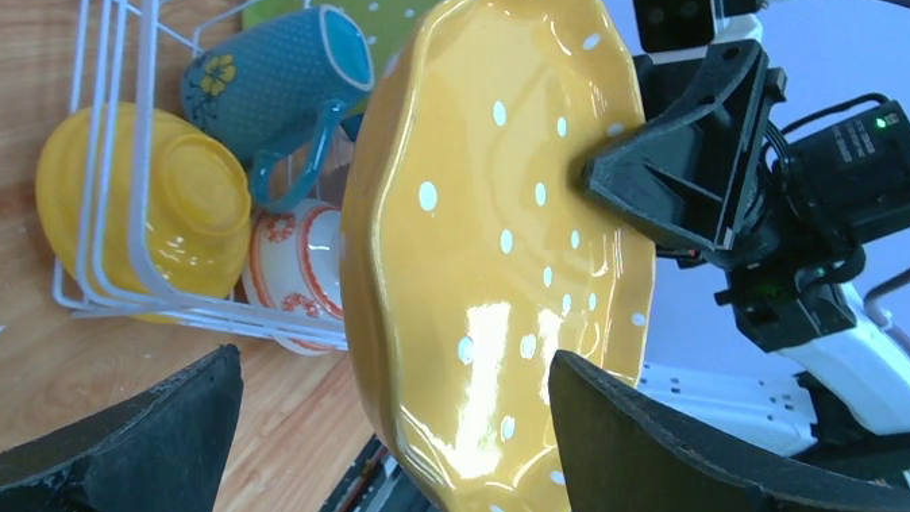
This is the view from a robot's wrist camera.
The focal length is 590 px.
In the photo, is the plate at <497, 274> right or left of the blue mug at <276, 85>?
1) right 2) left
1

Along the camera's depth axis, is the plate at <497, 274> closer or farther than the blue mug at <276, 85>?
1) closer 2) farther
1

Going by the picture alone, is the blue mug at <276, 85> up or down from the plate at <497, 274>? Choose one.
1) down 2) up
2

